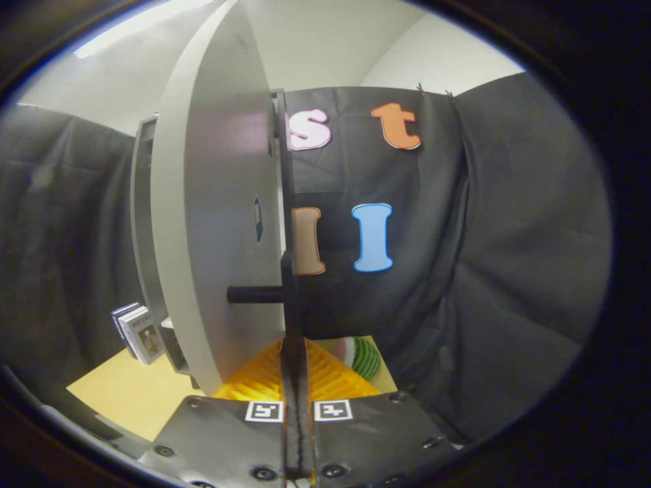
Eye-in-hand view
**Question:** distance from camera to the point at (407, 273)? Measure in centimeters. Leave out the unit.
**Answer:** 77.2

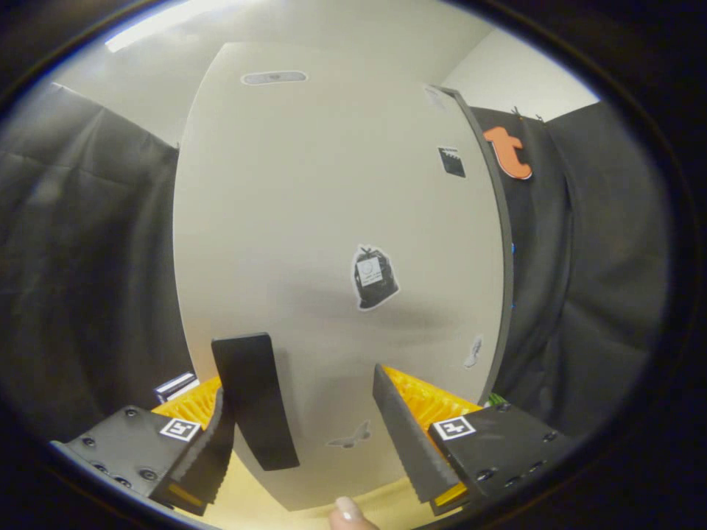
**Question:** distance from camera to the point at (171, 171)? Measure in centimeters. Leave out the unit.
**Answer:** 70.7

